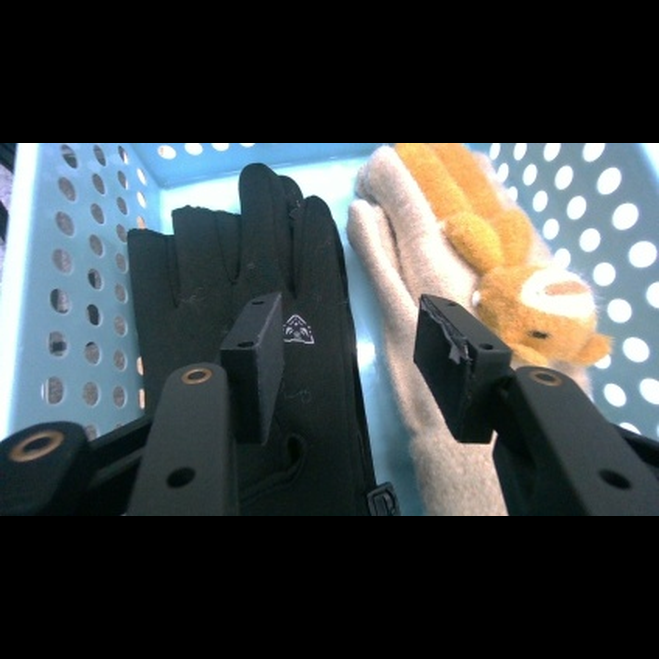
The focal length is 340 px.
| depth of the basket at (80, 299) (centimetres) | 12.5 |
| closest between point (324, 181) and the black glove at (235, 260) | black glove at (235, 260) |
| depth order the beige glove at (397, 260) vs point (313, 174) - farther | point (313, 174) |
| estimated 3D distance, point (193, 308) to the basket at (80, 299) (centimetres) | 4.0 |
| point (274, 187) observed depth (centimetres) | 17.3 |
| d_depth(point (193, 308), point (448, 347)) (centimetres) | 5.7 |
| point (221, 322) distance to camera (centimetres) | 14.1 |
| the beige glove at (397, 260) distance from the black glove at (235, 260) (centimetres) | 7.3 |
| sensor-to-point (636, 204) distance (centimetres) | 11.6 |
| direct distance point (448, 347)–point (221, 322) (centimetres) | 9.3 |
